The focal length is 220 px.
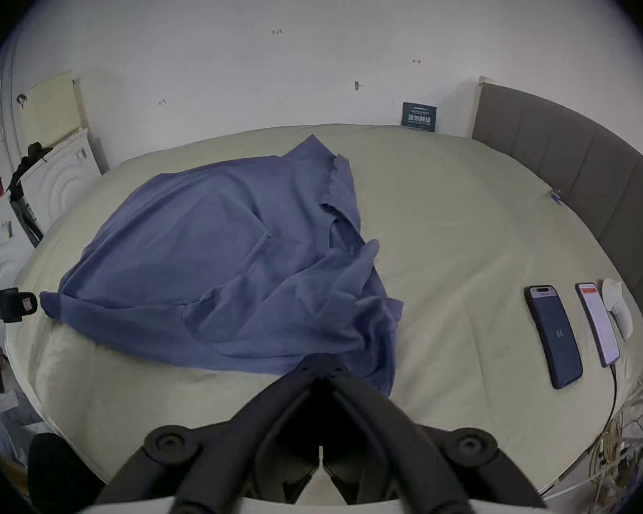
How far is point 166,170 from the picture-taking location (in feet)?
1.916

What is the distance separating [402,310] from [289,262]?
0.137 m

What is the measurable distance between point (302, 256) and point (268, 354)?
0.119 m

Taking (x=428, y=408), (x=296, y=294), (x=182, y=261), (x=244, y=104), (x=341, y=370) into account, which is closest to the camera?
(x=341, y=370)

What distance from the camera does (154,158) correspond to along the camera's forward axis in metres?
0.773

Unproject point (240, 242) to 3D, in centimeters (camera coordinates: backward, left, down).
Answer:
(-28.1, 10.9, -2.0)

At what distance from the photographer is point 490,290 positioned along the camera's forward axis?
8.56 inches

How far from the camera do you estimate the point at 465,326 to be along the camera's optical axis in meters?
0.192

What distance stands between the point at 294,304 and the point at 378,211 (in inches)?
8.32

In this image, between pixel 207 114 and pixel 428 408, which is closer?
pixel 428 408

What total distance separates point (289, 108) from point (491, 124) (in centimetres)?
89.8

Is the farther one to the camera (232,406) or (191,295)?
(191,295)

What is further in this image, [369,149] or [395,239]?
[369,149]

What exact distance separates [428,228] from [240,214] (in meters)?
0.286

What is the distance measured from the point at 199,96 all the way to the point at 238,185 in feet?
2.839

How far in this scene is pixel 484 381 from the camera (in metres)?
0.148

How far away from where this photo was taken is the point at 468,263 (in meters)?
0.249

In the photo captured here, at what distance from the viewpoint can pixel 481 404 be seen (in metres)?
0.134

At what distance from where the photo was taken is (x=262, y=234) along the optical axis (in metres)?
0.284

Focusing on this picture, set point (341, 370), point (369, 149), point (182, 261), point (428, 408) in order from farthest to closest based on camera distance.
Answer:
point (369, 149) → point (182, 261) → point (428, 408) → point (341, 370)

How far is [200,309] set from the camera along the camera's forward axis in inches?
8.10

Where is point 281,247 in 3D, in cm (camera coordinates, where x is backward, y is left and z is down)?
(-26.7, 4.9, -1.2)

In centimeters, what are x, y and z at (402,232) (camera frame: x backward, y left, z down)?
(-29.6, -11.5, -3.5)
